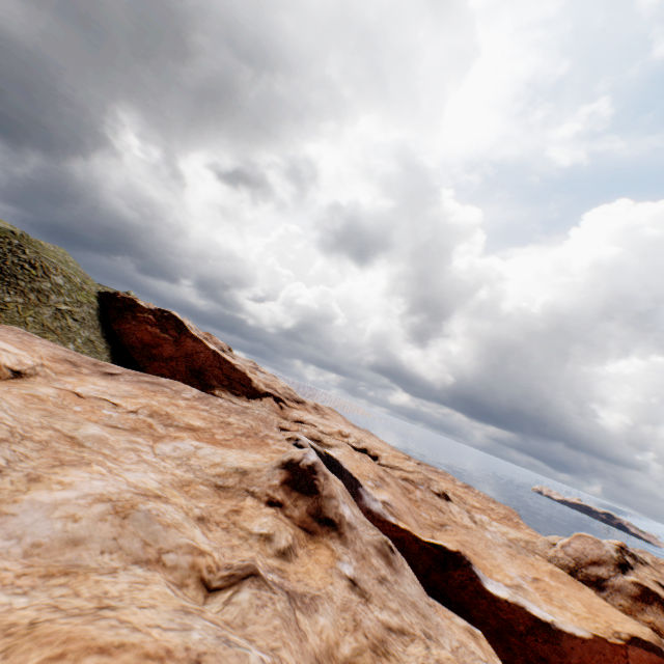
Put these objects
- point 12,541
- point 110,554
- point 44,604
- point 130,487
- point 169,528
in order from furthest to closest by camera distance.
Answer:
point 130,487 → point 169,528 → point 110,554 → point 12,541 → point 44,604

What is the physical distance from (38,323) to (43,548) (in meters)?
32.2

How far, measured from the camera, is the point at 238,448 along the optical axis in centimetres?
2247

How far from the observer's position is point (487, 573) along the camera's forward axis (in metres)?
22.0

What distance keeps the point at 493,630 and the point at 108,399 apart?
93.0 feet

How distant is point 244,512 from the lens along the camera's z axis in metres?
14.8

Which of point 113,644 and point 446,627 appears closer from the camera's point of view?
point 113,644

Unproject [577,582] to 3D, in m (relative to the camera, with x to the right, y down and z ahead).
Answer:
(19.63, 20.05, 26.56)

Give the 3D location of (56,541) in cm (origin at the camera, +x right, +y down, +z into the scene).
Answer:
(-679, 516, 819)

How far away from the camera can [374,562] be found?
15805 millimetres

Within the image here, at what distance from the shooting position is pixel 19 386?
1836 centimetres

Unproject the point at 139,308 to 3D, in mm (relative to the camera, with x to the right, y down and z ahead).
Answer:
(-25235, -3061, 43531)

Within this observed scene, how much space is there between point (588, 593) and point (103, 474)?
3409 centimetres

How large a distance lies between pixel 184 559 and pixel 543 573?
1132 inches

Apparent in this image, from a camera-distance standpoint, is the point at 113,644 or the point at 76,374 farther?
the point at 76,374

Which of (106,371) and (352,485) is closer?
(352,485)

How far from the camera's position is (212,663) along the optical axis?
5.79 meters

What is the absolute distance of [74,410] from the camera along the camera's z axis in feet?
63.1

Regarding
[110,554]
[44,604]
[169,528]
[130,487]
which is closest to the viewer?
[44,604]

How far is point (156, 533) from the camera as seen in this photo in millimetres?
9922

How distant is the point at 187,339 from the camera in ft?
141

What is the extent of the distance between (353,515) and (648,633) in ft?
69.2

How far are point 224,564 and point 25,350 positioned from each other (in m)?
22.3
